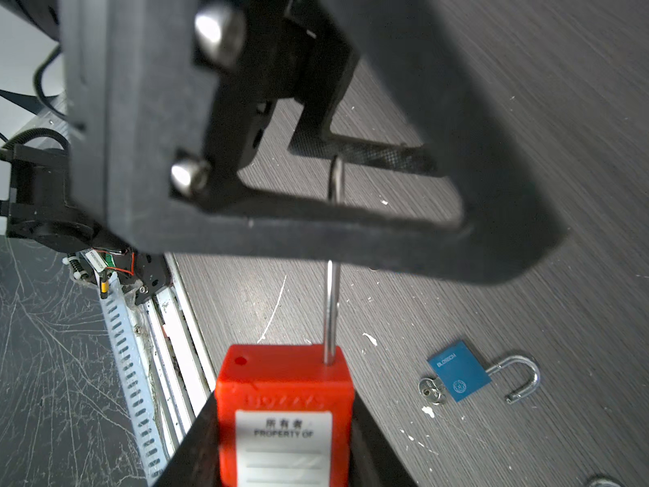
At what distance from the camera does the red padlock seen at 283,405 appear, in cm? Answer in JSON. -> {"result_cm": 7.3}
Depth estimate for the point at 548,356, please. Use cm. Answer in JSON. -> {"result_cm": 26.4}
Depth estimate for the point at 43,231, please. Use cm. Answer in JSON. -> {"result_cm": 22.9}
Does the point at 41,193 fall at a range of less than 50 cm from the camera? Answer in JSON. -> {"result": true}
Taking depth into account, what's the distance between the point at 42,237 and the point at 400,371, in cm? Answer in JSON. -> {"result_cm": 37.7}
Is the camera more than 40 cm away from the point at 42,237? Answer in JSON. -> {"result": false}
